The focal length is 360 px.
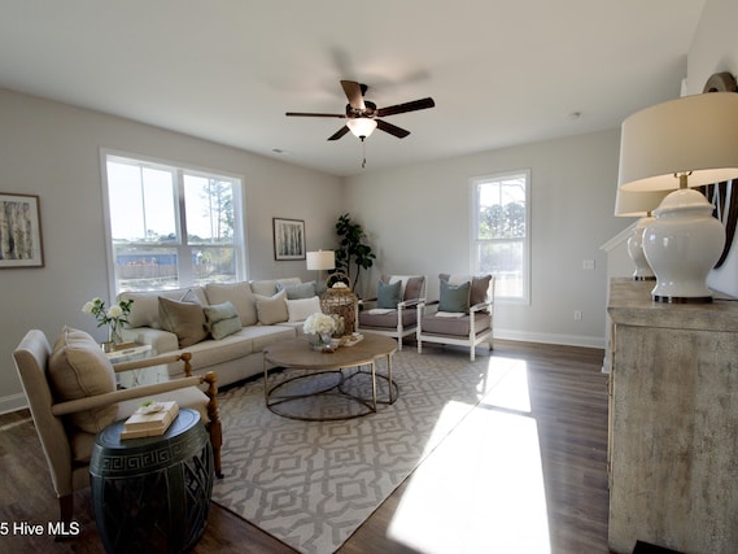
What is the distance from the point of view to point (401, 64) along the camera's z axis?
2.75m

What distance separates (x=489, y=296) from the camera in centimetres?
470

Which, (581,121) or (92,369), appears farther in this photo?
(581,121)

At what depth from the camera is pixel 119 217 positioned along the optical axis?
3.82 meters

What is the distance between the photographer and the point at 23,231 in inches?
125

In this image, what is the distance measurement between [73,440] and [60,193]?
273 centimetres

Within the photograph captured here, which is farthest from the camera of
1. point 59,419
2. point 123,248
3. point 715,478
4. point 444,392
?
point 123,248

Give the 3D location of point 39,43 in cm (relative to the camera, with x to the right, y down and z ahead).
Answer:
(-221, -157, 245)

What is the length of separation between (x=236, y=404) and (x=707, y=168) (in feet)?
11.0

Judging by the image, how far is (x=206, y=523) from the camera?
1.73 meters

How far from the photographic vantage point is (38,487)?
6.82 feet

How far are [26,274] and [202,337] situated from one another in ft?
5.15

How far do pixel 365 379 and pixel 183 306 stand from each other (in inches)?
74.3

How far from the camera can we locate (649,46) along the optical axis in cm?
253

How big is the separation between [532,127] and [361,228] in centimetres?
322

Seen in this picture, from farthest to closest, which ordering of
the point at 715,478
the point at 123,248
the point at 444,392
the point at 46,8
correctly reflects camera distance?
1. the point at 123,248
2. the point at 444,392
3. the point at 46,8
4. the point at 715,478

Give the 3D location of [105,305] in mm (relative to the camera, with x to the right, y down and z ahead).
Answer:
(-2627, 287, 3629)

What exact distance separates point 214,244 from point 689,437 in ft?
15.5

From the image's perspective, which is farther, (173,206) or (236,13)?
(173,206)

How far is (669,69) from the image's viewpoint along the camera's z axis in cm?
285

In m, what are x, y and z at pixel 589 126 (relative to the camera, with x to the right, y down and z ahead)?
(2.65, -1.80, 4.23)

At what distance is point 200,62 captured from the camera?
2728 mm

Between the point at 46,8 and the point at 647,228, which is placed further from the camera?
the point at 46,8
